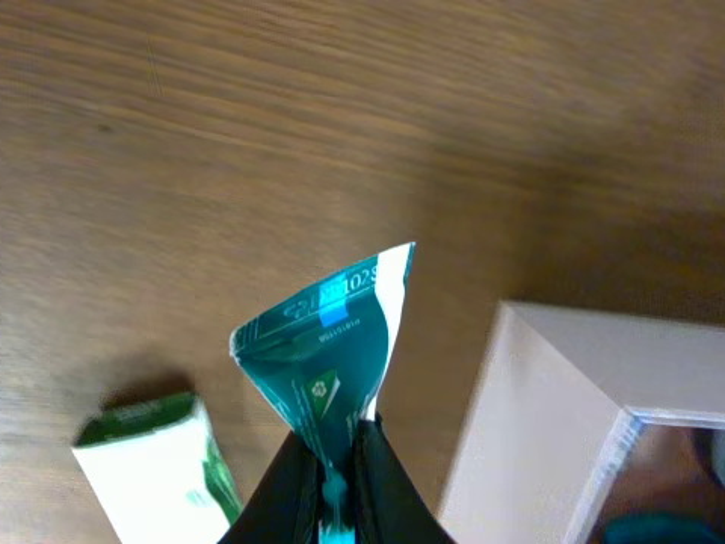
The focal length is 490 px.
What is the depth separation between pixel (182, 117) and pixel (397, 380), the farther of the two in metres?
Approx. 0.056m

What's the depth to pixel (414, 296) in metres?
Approx. 0.243m

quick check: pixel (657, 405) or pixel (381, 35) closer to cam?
Pixel (657, 405)

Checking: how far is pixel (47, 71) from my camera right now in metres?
Approx. 0.187m

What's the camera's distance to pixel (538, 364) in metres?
Approx. 0.212m

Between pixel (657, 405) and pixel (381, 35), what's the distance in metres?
Approx. 0.172m

